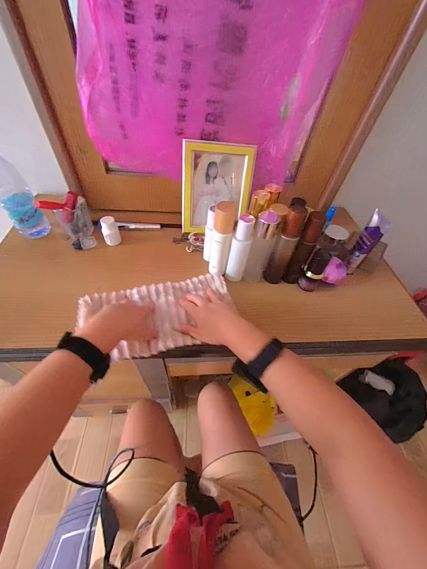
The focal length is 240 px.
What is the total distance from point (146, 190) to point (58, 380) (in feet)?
1.71

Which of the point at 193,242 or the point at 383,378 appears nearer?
the point at 193,242

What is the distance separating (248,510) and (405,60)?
2.728ft

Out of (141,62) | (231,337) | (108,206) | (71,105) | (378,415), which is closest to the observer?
(231,337)

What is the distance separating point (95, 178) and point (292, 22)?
19.61 inches

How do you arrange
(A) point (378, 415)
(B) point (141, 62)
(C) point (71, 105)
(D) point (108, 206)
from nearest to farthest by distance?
(B) point (141, 62) < (C) point (71, 105) < (D) point (108, 206) < (A) point (378, 415)

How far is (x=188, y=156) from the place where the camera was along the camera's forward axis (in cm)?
54.5

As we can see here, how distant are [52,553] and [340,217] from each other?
3.694 ft

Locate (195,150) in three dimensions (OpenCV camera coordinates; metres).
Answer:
(-0.041, -0.308, 0.542)

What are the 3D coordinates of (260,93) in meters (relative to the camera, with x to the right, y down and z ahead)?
(0.096, -0.388, 0.479)

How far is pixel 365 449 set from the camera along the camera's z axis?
0.24 m

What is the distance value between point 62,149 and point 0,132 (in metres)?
0.62

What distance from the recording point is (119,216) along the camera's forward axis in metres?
0.66

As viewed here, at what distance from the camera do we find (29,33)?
387 millimetres

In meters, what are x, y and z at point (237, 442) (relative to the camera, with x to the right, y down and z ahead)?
(0.054, 0.360, 0.538)

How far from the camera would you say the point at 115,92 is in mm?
431

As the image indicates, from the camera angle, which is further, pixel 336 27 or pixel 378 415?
pixel 378 415

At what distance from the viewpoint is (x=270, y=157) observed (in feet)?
1.84

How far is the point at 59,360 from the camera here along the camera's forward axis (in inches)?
10.45

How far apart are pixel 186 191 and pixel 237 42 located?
28.1 centimetres

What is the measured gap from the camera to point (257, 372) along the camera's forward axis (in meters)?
0.35

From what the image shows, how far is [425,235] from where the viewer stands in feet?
4.10

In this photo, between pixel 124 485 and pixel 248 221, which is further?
pixel 124 485
